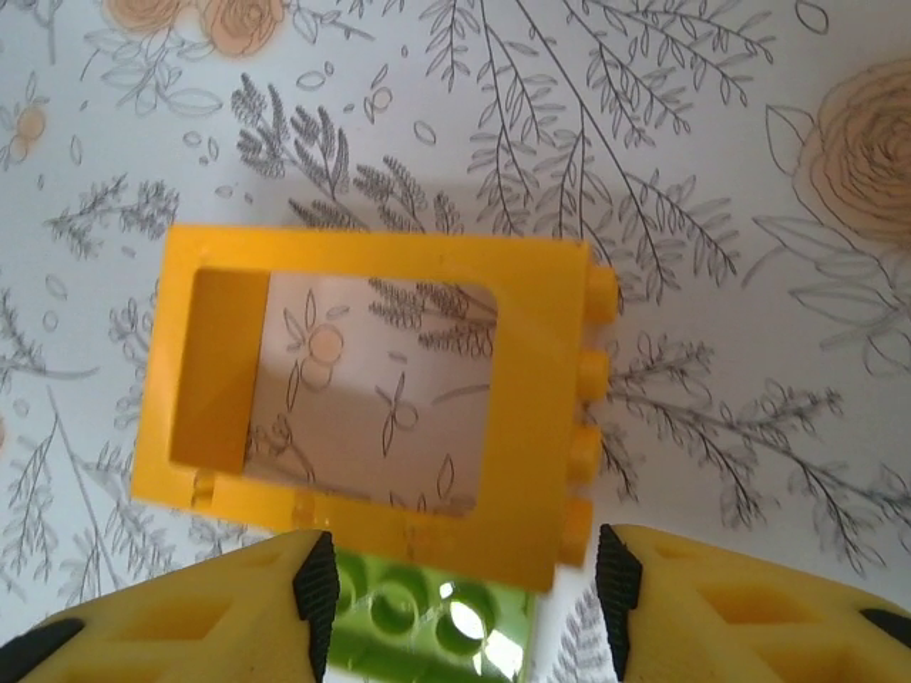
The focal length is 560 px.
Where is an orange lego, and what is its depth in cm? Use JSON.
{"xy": [527, 525], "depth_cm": 10.0}
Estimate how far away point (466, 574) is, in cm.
10.3
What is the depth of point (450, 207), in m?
0.141
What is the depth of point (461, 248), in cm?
10.7
